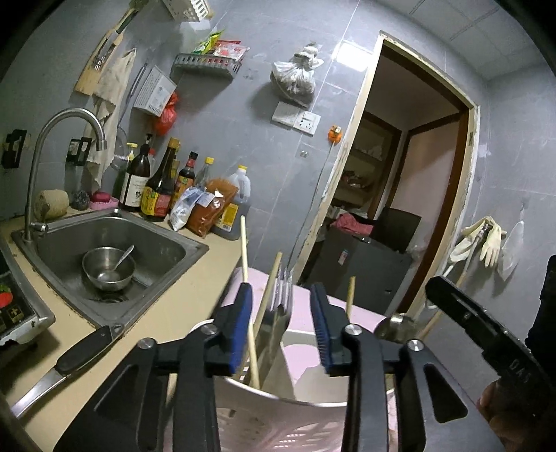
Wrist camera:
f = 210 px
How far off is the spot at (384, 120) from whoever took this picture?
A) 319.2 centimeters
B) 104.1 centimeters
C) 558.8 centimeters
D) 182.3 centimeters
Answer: D) 182.3 centimeters
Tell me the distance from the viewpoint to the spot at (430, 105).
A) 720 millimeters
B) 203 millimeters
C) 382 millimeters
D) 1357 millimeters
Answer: D) 1357 millimeters
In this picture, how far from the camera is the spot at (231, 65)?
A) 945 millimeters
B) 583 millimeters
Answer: B) 583 millimeters
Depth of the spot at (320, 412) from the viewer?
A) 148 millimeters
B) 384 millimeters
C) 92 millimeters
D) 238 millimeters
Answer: C) 92 millimeters
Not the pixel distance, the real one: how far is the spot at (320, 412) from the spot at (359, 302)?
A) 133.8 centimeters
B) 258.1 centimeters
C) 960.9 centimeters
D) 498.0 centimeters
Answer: A) 133.8 centimeters
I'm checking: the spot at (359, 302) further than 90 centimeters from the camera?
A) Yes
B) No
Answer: A) Yes
